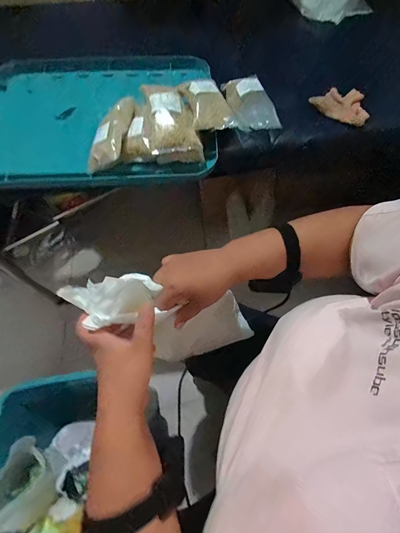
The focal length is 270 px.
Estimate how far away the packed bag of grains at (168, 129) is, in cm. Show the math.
Edge pixels: (164, 85), (164, 163)
Real span ≈ 14.8 cm
Apparent span = 163 - 85 = 78 px
Distance from the camera = focal length · real span / apparent span = 270 · 14.8 / 78 = 51.2 cm
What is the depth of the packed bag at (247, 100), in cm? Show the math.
Edge pixels: (239, 78), (260, 130)
Real span ≈ 12.3 cm
Apparent span = √((260 - 239)² + (130 - 78)²) = 56 px
Distance from the camera = focal length · real span / apparent span = 270 · 12.3 / 56 = 59.3 cm
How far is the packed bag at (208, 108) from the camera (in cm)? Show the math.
Edge pixels: (195, 80), (218, 130)
Real span ≈ 11.2 cm
Apparent span = √((218 - 195)² + (130 - 80)²) = 55 px
Distance from the camera = focal length · real span / apparent span = 270 · 11.2 / 55 = 55.0 cm
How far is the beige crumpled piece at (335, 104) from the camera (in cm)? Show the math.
Edge pixels: (308, 99), (369, 115)
Real span ≈ 14.3 cm
Apparent span = √((369 - 308)² + (115 - 99)²) = 63 px
Distance from the camera = focal length · real span / apparent span = 270 · 14.3 / 63 = 61.3 cm
